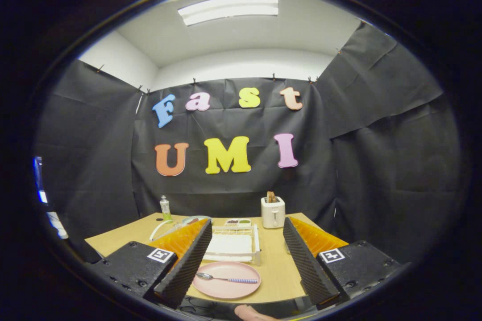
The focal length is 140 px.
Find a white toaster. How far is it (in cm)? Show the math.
Location: (272, 211)
Endpoints: (261, 213), (285, 211)
Span in pixels = sqrt((285 - 261)^2 + (213 - 211)^2) = 24 px
Real span: about 12.6 cm
Depth = focal length * real span / span in pixels = 140 * 12.6 / 24 = 73.5 cm
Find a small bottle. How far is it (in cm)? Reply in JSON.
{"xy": [165, 207], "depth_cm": 72.9}
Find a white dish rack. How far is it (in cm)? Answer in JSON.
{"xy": [234, 243], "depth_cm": 53.5}
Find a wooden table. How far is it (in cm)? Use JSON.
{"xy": [276, 262], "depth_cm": 36.9}
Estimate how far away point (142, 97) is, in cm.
106.2
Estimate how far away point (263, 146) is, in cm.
110.9
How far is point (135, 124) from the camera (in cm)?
101.6
